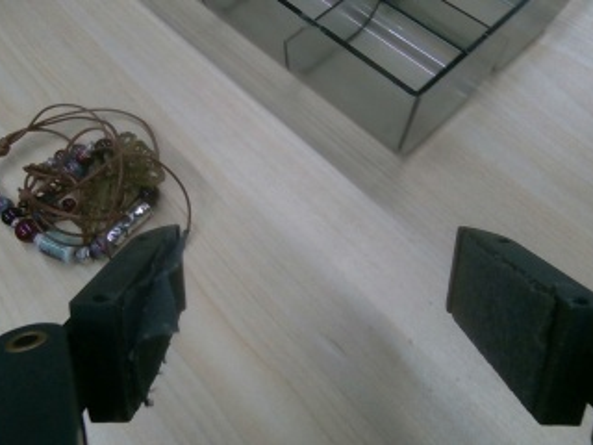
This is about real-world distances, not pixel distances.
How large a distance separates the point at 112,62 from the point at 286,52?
0.09 m

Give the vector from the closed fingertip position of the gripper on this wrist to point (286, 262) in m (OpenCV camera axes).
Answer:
(-0.008, 0.009, 0.040)

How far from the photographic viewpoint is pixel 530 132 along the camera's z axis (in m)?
0.17

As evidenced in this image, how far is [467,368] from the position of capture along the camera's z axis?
137 millimetres

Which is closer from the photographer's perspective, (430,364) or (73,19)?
(430,364)

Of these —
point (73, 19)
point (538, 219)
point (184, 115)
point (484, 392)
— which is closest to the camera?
point (484, 392)

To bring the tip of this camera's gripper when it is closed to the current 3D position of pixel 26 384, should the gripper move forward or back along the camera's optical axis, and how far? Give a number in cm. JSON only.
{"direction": "back", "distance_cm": 6.1}

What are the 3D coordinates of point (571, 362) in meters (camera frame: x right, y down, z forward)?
(0.046, 0.023, 0.069)

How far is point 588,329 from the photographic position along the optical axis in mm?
67

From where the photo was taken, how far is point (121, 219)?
15.4 centimetres

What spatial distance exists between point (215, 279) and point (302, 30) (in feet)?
0.32

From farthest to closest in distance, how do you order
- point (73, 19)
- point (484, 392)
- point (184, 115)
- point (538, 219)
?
point (73, 19)
point (184, 115)
point (538, 219)
point (484, 392)

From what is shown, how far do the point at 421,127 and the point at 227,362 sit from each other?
11.1 cm

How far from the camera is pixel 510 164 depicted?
0.17 metres

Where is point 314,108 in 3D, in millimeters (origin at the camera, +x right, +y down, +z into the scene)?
(8, -51, 179)

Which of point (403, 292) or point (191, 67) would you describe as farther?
point (191, 67)

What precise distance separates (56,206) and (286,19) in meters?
0.12

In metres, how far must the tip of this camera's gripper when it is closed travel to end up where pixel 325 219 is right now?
0.05

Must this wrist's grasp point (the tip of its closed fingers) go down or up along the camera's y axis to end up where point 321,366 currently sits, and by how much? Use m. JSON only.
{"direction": "down", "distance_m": 0.043}

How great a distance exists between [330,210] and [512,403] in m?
0.09

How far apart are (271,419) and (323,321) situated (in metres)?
0.04

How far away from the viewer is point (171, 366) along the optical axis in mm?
139

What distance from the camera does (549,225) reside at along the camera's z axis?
0.15 meters

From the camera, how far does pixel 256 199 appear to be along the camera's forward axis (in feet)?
0.53

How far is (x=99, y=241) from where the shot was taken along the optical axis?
15.1 cm

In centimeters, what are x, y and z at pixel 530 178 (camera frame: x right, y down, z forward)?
(9.3, -1.7, 16.3)

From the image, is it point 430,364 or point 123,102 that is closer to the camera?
point 430,364
